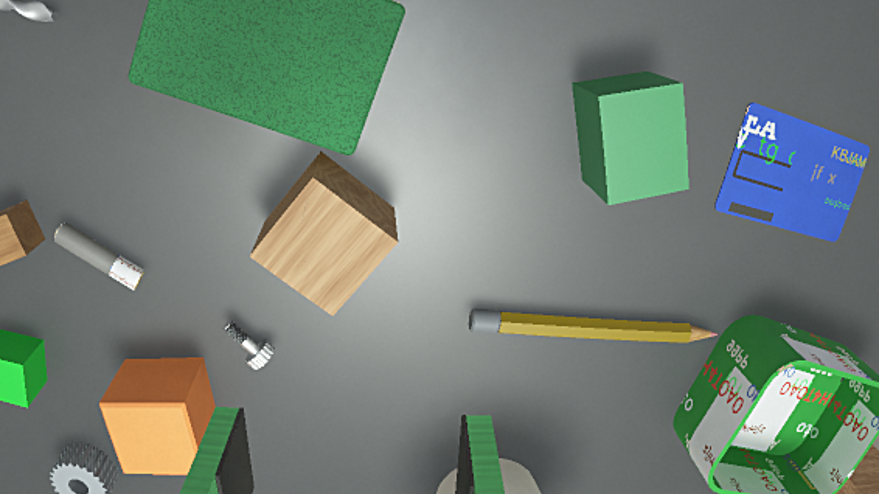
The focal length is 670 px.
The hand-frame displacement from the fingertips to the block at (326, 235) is 1.8 cm to the left, 0.7 cm up and 11.4 cm forward.
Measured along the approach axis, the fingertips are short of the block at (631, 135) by 12.5 cm.
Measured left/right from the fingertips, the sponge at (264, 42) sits 4.0 cm to the left.
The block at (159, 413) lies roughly 16.2 cm from the fingertips.
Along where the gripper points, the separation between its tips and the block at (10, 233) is 12.5 cm.
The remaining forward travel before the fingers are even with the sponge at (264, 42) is 12.2 cm.
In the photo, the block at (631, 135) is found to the right of the gripper.
